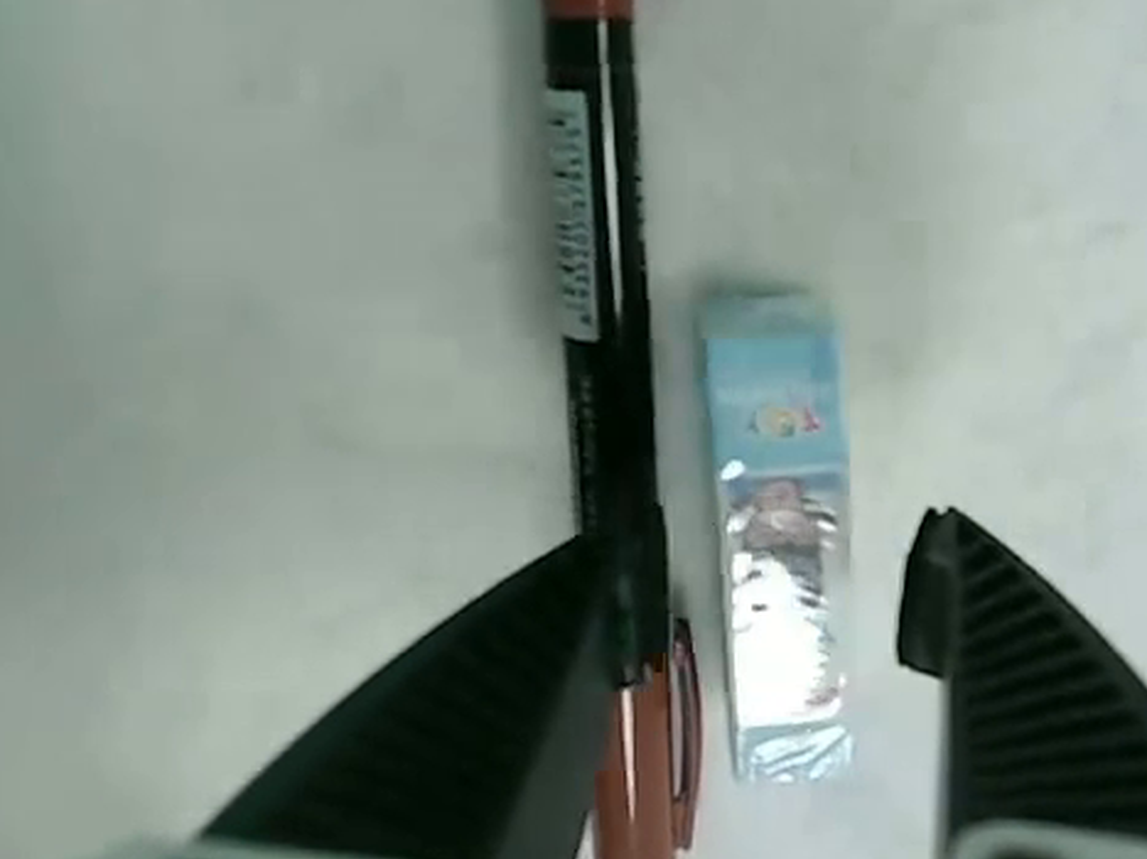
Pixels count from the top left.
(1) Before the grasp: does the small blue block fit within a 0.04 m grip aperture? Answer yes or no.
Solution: yes
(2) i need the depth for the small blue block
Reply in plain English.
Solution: The small blue block has a depth from the camera of 0.141 m.
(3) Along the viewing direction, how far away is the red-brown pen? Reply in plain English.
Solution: The picture puts the red-brown pen at a depth of 0.131 m.
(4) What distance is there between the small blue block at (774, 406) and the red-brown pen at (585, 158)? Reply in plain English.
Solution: The actual distance between the small blue block and the red-brown pen is close to 0.039 m.
